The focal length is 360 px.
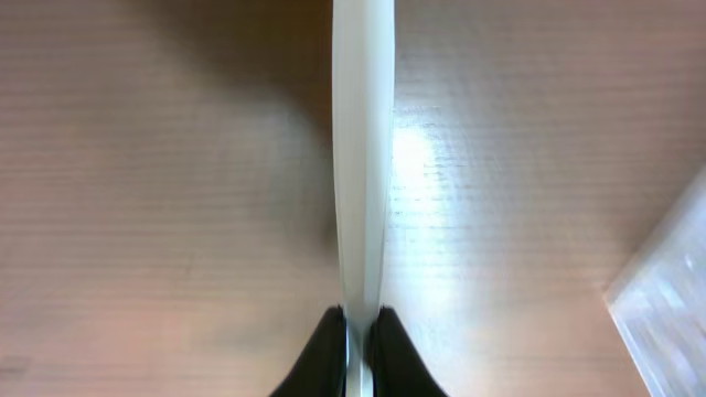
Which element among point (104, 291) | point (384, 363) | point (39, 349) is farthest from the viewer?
point (39, 349)

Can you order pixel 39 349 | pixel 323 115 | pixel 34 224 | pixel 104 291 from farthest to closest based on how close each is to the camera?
1. pixel 39 349
2. pixel 104 291
3. pixel 34 224
4. pixel 323 115

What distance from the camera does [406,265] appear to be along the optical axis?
148 millimetres

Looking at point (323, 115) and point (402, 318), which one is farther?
point (402, 318)

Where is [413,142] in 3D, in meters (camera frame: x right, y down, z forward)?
(0.017, -0.017, 0.107)

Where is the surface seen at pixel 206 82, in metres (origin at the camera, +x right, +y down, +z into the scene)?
(-0.039, -0.030, 0.093)

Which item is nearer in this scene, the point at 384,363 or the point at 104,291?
the point at 384,363

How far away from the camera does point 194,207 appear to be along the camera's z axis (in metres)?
0.12

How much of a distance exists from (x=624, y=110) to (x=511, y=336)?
0.14 meters

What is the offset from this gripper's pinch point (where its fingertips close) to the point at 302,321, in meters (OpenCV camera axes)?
(-0.025, 0.026, 0.080)

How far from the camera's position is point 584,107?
0.10 meters

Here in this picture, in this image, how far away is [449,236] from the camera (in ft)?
0.45

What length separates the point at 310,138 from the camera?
10.5cm

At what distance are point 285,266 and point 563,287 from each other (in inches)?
4.95

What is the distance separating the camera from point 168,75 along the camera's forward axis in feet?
0.30

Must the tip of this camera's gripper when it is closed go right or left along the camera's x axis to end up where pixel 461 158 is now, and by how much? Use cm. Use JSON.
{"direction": "right", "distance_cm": 3.4}

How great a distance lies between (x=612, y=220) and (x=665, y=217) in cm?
1.9

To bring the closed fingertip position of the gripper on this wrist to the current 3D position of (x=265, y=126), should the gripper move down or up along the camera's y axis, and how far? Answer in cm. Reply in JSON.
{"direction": "up", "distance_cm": 5.5}

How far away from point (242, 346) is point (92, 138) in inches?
5.21

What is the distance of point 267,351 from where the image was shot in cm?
19.7

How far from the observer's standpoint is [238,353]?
197mm

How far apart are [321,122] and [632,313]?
155mm

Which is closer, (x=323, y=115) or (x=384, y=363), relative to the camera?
(x=384, y=363)

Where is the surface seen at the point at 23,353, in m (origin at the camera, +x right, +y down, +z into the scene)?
(-0.177, 0.082, 0.190)

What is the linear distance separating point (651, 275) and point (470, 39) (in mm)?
126

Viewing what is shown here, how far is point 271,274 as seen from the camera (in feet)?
0.49

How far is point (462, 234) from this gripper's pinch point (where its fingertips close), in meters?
0.06
